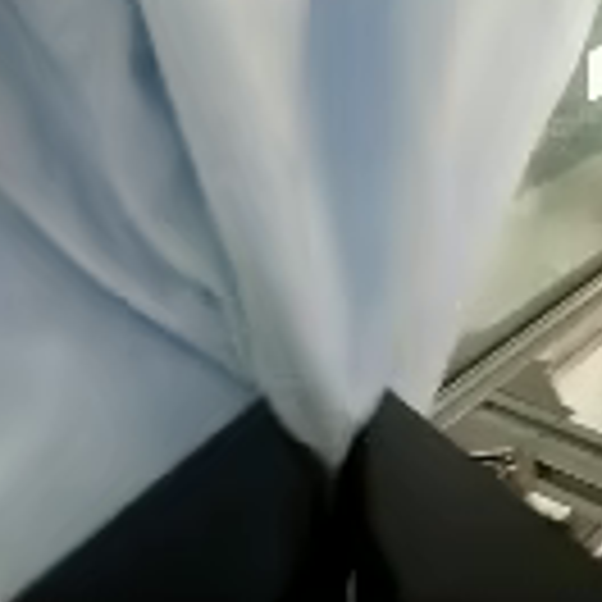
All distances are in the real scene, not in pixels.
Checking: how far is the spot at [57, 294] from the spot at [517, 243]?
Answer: ~8.2 in
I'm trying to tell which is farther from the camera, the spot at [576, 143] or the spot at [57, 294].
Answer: the spot at [576, 143]
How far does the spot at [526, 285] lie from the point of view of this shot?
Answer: ~16.4 in
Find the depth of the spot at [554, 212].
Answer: ~16.6 in
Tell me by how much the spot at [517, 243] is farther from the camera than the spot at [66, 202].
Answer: ~6.5 in
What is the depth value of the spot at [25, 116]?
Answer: ~9.0 in
